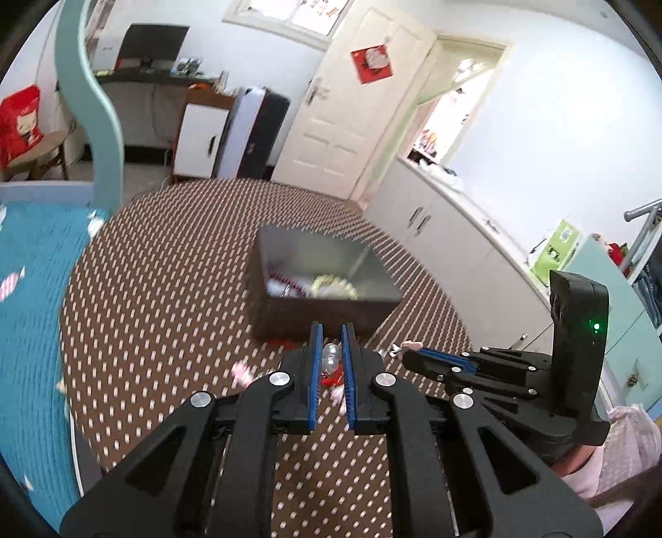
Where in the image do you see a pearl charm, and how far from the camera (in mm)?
[330, 355], 119 mm

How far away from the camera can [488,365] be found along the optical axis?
0.169 m

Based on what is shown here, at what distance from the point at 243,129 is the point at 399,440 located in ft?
5.865

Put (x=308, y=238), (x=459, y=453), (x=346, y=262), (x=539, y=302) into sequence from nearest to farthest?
(x=459, y=453)
(x=308, y=238)
(x=346, y=262)
(x=539, y=302)

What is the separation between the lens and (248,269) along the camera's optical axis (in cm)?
26.8

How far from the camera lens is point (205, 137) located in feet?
4.101

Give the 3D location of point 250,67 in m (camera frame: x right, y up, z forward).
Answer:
(-0.631, 1.556, 1.456)

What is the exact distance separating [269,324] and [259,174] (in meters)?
1.759

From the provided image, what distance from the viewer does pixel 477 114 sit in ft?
4.305

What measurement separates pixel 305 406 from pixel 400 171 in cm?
140.4

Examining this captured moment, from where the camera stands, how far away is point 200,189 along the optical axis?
37.0 cm

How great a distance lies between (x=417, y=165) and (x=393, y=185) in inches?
7.58

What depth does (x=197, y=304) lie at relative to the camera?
223mm

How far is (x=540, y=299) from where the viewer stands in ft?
2.188

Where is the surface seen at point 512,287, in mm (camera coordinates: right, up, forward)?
(674, -77, 773)

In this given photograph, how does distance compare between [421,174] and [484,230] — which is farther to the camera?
[421,174]

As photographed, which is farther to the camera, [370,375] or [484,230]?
[484,230]

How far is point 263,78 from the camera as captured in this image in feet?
5.127
